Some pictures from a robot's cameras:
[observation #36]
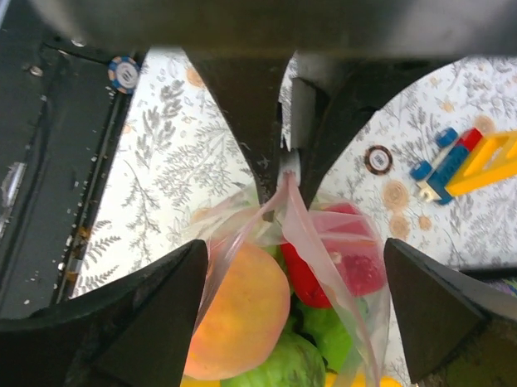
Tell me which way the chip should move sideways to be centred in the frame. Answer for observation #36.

Right.

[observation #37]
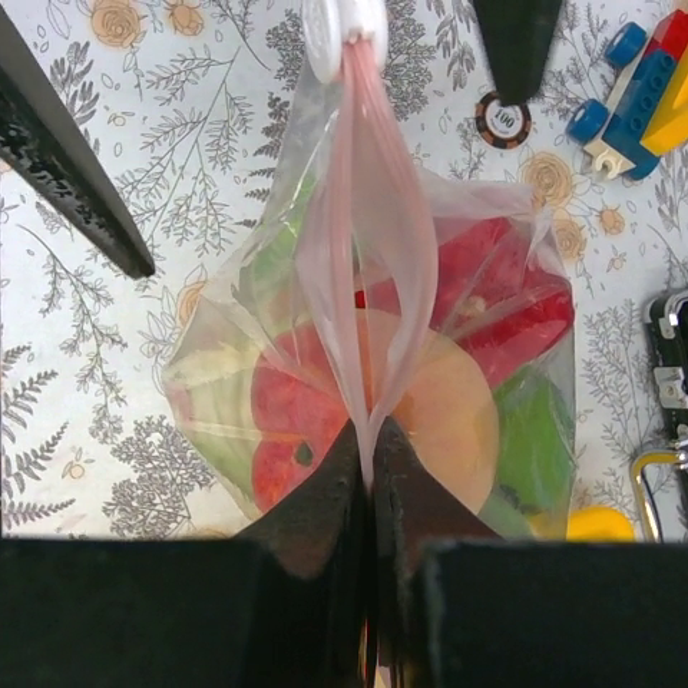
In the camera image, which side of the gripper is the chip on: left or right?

Right.

